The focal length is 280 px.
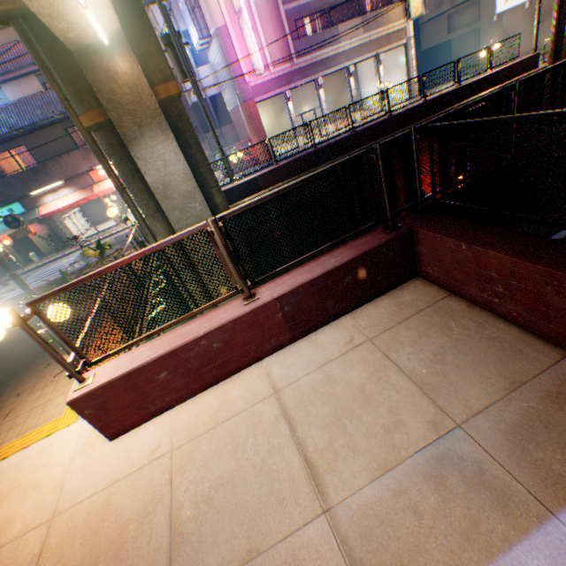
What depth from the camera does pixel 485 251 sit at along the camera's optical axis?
3357 mm

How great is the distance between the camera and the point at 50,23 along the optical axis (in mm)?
6145

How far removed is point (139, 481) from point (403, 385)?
3376mm

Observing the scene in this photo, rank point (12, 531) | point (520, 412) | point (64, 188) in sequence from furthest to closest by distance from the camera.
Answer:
point (64, 188), point (12, 531), point (520, 412)

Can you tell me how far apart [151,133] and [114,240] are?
12.4m

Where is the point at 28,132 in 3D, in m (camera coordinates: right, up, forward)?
(-16.12, 9.56, 17.94)

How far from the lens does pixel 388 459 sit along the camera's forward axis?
2736 millimetres

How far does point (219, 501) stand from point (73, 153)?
75.5ft

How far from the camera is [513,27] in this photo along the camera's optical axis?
984 inches

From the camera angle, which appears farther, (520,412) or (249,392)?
(249,392)

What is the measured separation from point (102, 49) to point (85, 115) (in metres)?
1.91

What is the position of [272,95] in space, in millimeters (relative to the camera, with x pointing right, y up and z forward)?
(-786, 14458, 21875)

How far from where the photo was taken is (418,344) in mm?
3701

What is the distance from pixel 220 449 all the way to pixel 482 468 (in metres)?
2.69

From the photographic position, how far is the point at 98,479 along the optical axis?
3.63m

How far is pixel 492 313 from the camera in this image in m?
3.71

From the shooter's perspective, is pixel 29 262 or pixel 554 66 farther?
pixel 29 262

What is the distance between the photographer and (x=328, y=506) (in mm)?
2588

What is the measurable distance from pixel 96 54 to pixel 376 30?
23269 mm

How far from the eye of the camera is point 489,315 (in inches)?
146

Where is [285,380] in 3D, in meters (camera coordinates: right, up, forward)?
(0.03, -1.36, 3.94)

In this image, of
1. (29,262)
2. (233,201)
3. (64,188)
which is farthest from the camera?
(29,262)

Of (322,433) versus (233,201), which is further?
(233,201)
